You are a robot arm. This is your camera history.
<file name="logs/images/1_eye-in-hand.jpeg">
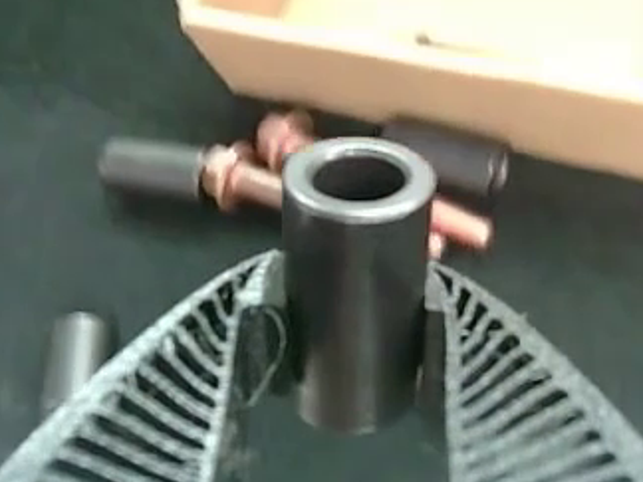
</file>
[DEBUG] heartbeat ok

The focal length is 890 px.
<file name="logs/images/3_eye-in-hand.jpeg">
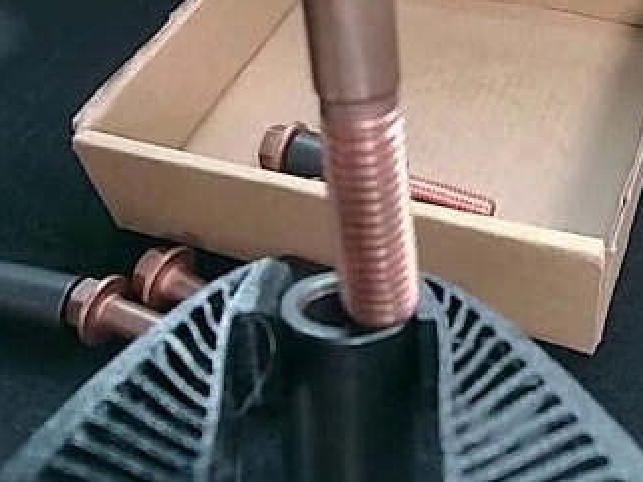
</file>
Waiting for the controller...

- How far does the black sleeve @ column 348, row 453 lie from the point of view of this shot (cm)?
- 12.3 centimetres.
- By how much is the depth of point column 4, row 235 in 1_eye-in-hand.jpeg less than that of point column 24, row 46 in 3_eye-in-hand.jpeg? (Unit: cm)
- 7.1 centimetres.
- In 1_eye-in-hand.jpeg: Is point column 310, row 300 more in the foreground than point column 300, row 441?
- Yes.
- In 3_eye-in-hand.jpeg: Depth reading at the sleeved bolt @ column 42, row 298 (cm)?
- 26.0 centimetres.
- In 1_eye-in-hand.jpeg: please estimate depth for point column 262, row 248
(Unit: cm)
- 27.0 centimetres.
